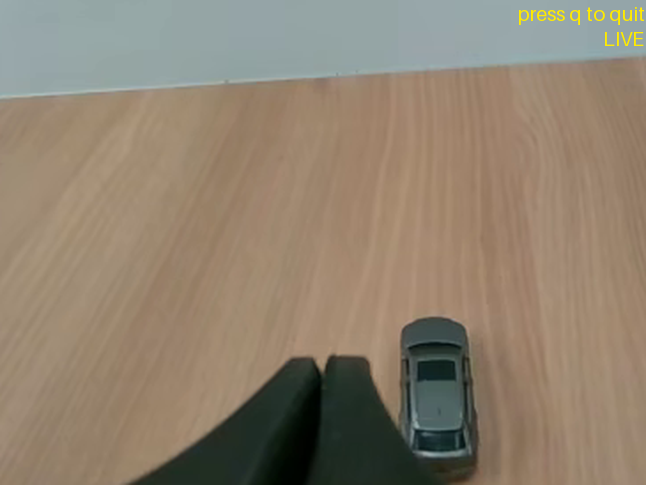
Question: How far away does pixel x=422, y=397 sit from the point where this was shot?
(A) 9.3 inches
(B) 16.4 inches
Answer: A

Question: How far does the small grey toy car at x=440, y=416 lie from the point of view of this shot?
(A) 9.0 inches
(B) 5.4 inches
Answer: A

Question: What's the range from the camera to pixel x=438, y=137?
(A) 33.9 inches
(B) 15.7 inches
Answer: B

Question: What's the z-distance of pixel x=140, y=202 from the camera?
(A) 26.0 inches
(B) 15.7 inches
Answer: B

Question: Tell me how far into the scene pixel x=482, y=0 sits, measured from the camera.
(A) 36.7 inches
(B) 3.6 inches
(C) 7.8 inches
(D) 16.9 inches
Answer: D

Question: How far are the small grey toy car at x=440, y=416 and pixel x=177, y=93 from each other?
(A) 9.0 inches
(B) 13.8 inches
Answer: B

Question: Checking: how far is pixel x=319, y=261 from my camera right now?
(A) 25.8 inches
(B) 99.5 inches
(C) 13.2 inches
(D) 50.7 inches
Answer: C

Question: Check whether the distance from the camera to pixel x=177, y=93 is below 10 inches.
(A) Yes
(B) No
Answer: B

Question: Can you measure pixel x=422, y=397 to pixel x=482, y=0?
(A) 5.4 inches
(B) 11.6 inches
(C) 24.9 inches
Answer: B

